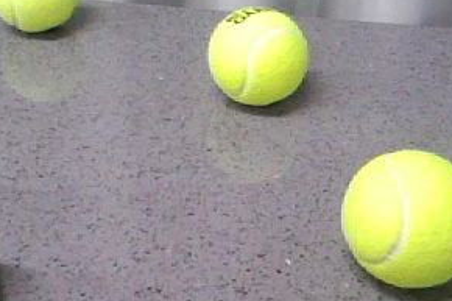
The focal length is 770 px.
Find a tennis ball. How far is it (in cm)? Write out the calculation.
Pixel: (412, 211)
Opposite edges: (375, 274), (448, 160)
Size in pixels = sqrt((448 - 375)^2 + (274 - 160)^2) = 135 px
Real size ≈ 6.6 cm
Distance from the camera = focal length * real size / size in pixels = 770 * 6.6 / 135 = 37.6 cm
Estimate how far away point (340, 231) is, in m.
0.42
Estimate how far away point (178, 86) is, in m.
0.55
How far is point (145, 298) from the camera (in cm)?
37.5
